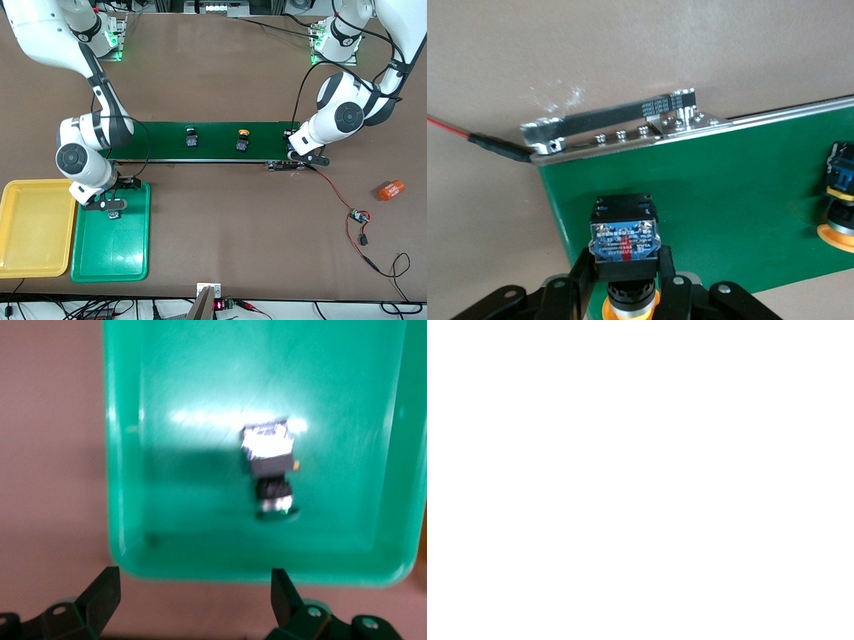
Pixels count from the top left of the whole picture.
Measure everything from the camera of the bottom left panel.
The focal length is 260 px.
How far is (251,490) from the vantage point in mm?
227

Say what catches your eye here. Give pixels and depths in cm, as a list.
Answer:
- green button (271, 473): 19.8 cm

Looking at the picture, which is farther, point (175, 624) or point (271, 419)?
point (175, 624)

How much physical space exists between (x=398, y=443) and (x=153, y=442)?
206 mm

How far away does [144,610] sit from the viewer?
0.248 m

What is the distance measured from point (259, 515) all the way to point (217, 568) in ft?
0.195

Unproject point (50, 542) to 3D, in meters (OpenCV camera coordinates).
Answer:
(-0.153, 0.058, 0.238)

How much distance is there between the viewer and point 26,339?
210mm

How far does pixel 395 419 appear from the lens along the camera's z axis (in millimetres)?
214

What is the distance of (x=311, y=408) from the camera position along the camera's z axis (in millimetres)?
216

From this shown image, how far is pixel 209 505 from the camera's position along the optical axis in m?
0.230

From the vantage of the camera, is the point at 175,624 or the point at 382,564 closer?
the point at 382,564

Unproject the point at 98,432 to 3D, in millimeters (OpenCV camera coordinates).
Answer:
(-100, -42, 221)

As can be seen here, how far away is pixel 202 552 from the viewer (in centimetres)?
22.6

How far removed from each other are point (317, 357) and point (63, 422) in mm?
220

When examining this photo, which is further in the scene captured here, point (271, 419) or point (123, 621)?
point (123, 621)

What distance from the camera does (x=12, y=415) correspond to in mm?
220
